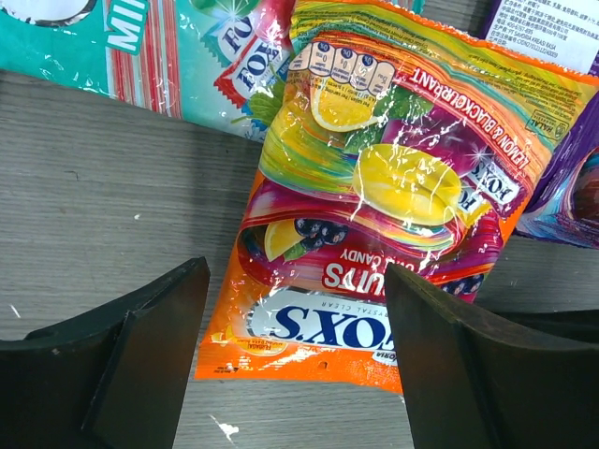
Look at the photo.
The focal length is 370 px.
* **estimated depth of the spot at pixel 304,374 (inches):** 7.6
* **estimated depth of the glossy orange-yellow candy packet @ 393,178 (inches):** 6.1
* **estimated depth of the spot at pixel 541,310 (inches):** 8.9
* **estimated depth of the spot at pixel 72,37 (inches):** 4.9
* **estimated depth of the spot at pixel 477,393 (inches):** 2.8
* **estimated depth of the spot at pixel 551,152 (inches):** 6.4
